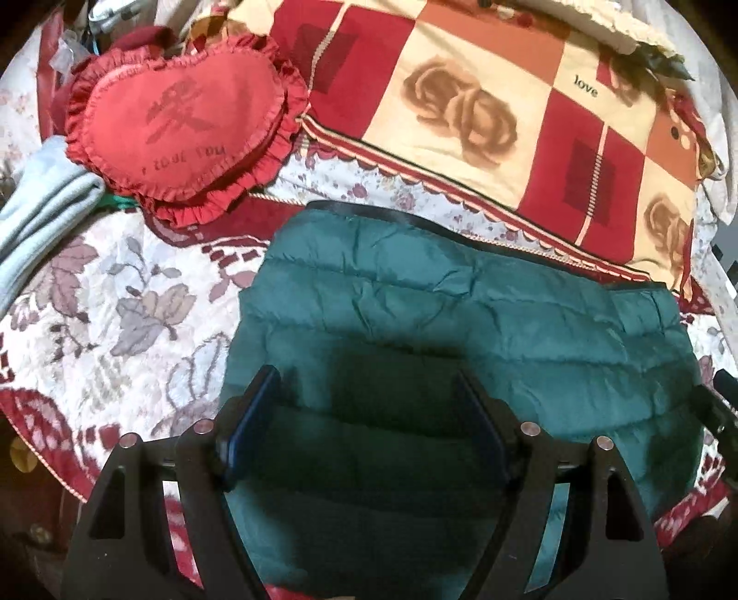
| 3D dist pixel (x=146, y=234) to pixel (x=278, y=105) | 0.29 m |
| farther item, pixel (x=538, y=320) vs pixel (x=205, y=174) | Pixel (x=205, y=174) |
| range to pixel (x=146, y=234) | 0.32 m |
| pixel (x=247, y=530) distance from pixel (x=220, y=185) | 0.45 m |
